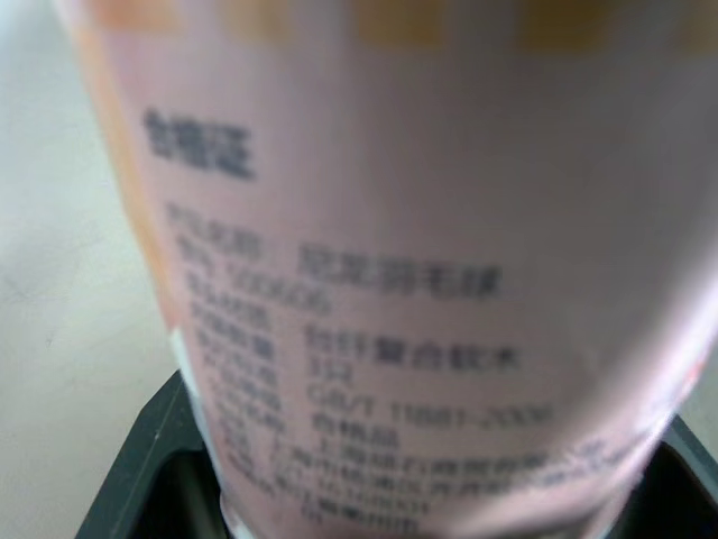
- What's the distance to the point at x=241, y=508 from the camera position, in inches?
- 2.5 inches
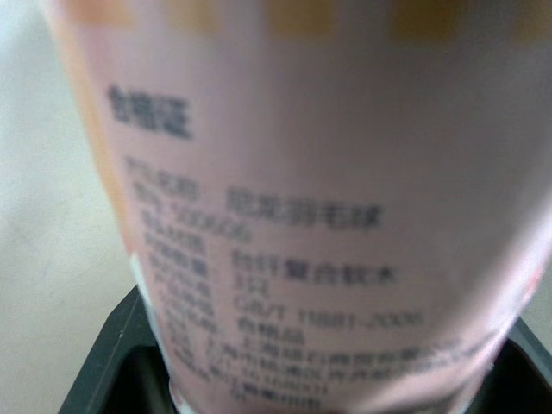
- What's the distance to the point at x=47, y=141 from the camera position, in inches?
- 5.0 inches
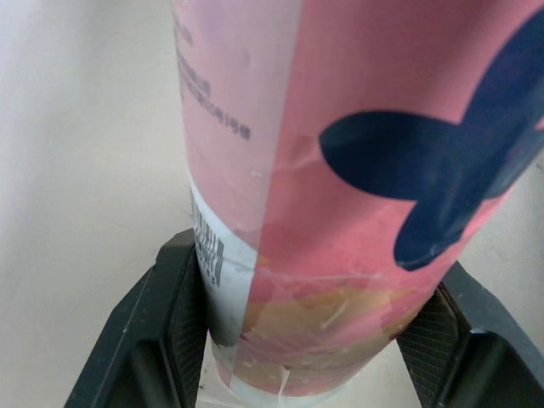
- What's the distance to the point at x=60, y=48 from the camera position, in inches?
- 5.5 inches
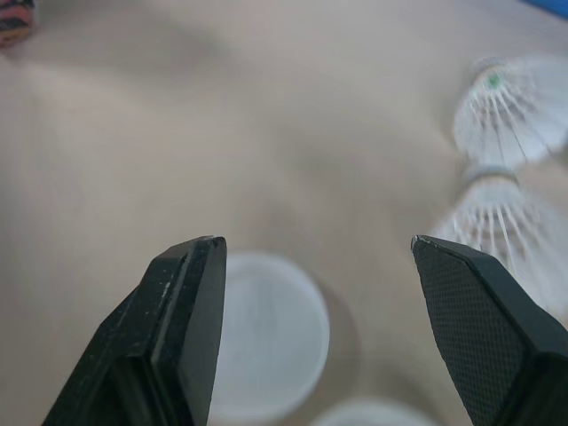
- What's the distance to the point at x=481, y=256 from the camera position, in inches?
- 3.0 inches
